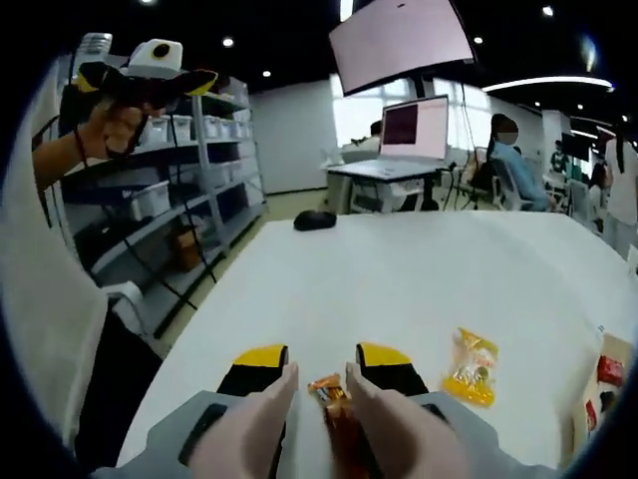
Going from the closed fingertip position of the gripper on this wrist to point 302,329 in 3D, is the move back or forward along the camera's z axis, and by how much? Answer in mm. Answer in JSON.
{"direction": "forward", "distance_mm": 87}

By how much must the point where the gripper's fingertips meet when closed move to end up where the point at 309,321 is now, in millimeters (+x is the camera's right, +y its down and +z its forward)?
(-26, 28, 97)

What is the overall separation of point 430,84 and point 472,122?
51.29 inches

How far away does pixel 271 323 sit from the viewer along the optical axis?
22.6 cm

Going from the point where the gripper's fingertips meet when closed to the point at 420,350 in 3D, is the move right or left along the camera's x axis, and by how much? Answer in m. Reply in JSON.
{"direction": "right", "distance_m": 0.081}

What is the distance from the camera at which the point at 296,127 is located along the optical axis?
3.95 m

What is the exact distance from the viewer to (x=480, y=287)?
223mm

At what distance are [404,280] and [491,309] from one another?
129 millimetres

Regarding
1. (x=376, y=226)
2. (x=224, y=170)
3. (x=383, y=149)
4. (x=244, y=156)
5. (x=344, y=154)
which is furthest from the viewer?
(x=244, y=156)

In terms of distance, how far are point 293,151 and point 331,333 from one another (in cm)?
456.5

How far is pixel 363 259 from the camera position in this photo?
330 millimetres

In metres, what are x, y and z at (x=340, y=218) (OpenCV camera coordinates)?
(0.044, -0.072, 0.518)

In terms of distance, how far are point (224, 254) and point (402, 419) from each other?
227.4cm

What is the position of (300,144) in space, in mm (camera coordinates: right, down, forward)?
(-467, -2189, 4104)

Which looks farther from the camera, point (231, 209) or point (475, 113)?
point (475, 113)

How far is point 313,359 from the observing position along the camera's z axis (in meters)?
0.18

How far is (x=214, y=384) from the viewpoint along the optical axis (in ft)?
0.49

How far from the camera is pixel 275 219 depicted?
3.08m

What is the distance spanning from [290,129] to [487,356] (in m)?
4.73

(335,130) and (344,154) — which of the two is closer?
(344,154)

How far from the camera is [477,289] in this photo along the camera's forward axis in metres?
0.22

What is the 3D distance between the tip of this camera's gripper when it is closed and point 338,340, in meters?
0.08

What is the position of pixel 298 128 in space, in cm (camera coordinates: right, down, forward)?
(-50.7, -252.1, 395.8)

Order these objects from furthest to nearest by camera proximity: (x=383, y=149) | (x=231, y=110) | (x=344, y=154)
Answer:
(x=231, y=110), (x=344, y=154), (x=383, y=149)

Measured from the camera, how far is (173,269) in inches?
62.93

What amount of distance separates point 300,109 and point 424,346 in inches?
186.25

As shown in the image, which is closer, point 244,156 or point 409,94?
point 244,156
